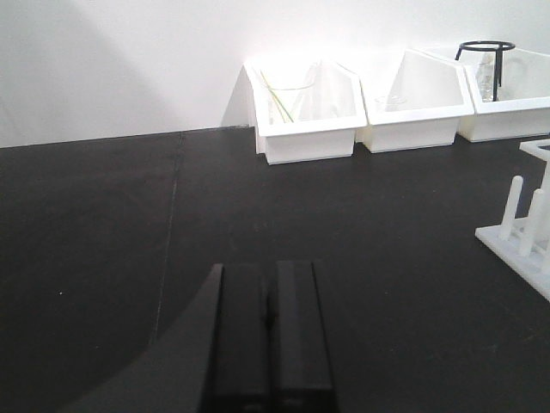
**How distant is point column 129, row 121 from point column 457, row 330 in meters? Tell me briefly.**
Roughly 0.665 meters.

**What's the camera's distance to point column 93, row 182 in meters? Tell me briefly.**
Somewhere near 0.624 meters.

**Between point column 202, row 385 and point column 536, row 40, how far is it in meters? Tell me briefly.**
Estimated: 0.991 meters.

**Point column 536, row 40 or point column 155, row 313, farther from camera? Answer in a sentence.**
My answer is point column 536, row 40.

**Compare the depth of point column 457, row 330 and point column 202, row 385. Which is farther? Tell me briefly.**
Looks like point column 457, row 330.

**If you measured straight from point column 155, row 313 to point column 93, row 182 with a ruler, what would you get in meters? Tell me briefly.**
Around 0.319 meters, point to point.

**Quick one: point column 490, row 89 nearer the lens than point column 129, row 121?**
yes

